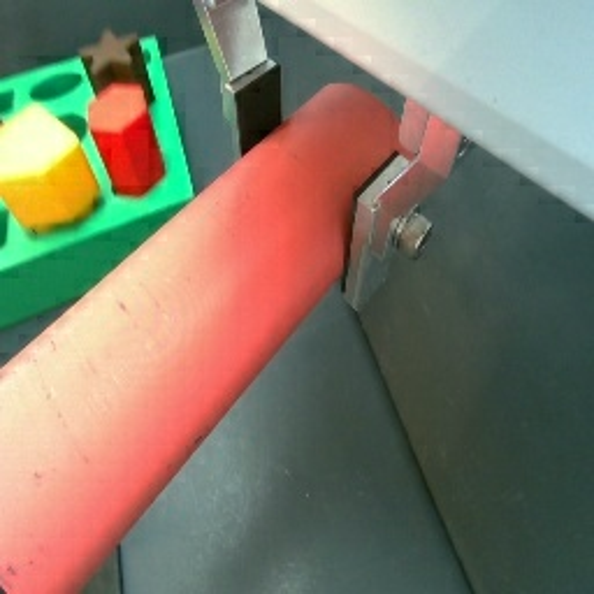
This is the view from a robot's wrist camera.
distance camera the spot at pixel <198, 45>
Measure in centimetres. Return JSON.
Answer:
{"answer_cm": 51.5}
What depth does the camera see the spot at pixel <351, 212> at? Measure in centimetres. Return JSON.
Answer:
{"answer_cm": 13.2}
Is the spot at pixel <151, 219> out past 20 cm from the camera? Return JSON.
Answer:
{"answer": true}
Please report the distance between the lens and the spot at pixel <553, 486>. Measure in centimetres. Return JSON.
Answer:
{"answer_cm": 19.4}
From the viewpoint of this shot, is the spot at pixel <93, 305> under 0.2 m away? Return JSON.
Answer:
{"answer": true}
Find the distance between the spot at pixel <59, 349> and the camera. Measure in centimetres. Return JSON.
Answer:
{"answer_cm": 9.6}
